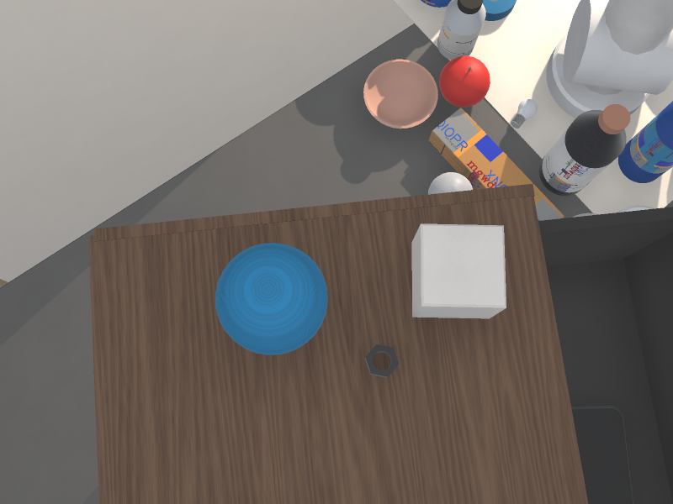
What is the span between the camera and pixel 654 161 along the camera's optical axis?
905mm

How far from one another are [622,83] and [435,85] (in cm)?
22.8

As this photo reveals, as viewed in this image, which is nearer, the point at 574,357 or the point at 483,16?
the point at 574,357

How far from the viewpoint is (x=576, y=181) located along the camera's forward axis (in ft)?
2.98

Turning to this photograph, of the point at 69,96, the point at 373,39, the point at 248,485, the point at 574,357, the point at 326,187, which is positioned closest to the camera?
the point at 248,485

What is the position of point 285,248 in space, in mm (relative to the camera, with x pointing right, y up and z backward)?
(-26, 2, -376)

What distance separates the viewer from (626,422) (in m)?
0.57

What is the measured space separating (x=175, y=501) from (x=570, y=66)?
0.75 meters

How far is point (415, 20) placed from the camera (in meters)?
1.02

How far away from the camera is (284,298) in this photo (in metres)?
0.36

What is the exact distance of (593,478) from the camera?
548 mm

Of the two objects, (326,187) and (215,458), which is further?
(326,187)

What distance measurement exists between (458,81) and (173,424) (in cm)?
66.9

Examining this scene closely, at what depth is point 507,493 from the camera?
39.4 centimetres

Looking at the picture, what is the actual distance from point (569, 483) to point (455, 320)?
10.4 centimetres

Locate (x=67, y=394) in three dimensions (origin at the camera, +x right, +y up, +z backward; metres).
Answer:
(-0.327, -0.174, -0.906)

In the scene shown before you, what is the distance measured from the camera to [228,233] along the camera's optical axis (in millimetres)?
423
